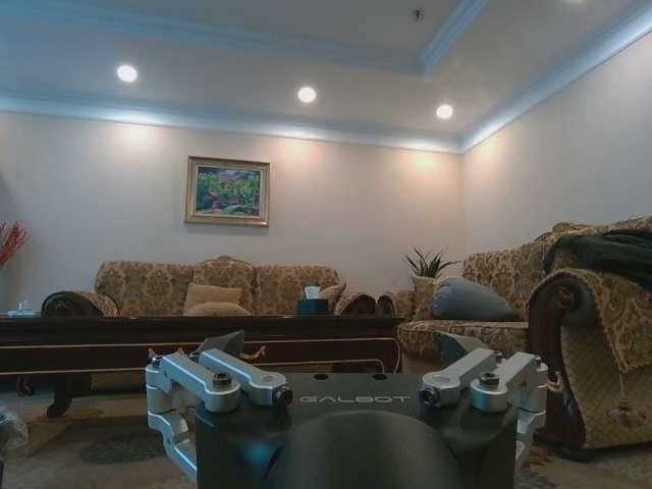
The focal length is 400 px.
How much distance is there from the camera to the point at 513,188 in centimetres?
376.1

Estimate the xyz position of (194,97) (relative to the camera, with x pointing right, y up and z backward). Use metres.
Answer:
(-1.207, 1.435, -3.787)

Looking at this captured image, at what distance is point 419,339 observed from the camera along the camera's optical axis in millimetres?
2319

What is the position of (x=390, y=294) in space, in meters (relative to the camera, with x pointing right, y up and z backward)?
(0.489, -0.331, -2.804)

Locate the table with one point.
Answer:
(203, 331)

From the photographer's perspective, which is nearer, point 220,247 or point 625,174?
point 625,174

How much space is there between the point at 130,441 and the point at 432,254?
341.1 cm

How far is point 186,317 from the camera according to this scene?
1576 millimetres

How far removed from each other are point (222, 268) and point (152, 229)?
787mm

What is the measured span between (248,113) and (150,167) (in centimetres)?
110.3

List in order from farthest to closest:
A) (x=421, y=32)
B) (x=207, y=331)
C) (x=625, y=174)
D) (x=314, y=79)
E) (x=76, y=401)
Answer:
(x=314, y=79)
(x=421, y=32)
(x=625, y=174)
(x=76, y=401)
(x=207, y=331)

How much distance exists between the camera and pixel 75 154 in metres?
3.614

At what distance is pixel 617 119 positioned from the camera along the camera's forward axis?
2.742m

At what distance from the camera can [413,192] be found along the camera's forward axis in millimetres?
4401

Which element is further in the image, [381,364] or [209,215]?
[209,215]

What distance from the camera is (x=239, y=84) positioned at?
3594mm

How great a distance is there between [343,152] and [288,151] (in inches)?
23.49

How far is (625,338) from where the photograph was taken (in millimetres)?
1292
